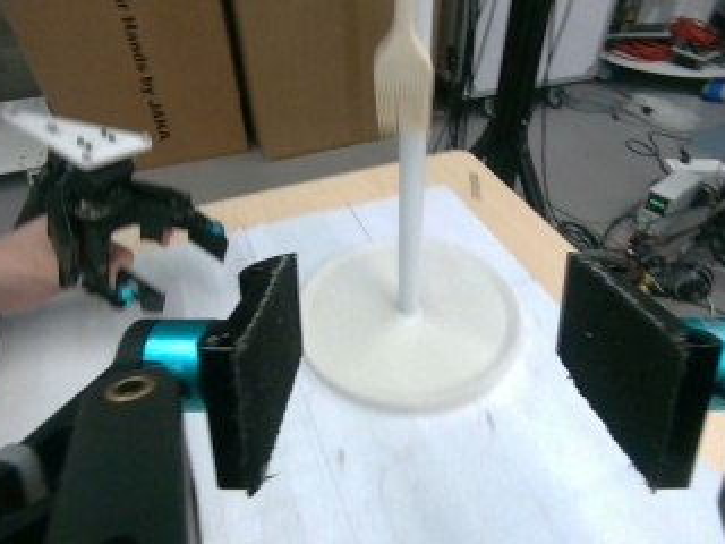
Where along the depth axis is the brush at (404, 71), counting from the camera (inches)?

11.2 inches

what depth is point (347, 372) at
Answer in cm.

40.6 centimetres

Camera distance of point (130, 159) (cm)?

40.8 centimetres

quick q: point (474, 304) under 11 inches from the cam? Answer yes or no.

No

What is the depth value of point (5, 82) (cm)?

223.5 centimetres

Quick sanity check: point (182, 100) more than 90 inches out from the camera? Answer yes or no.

No

